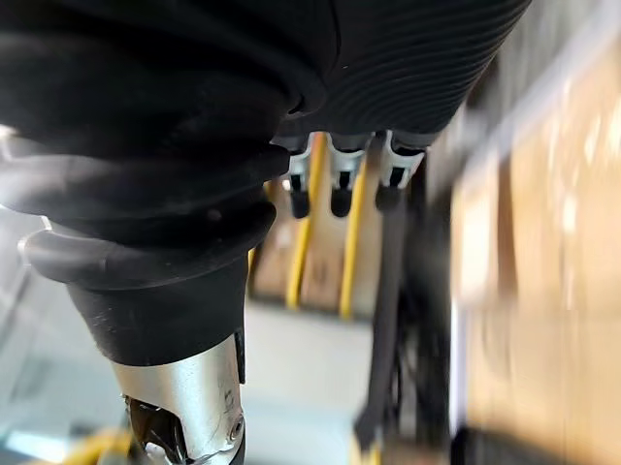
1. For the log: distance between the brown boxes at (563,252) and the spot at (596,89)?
roughly 156 millimeters
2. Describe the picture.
A close-up of black and silver robot gripper parts, with blurry brown boxes and yellow strips in the background.
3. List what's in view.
A black ribbed sleeve with a silver metal end, three small metal and black fingertips, yellow strips, and blurry brown boxes.
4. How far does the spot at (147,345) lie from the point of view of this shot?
roughly 65 millimeters
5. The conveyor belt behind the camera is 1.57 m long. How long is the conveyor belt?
1.57 m
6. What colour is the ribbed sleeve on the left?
Black
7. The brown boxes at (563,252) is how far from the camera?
roughly 290 millimeters
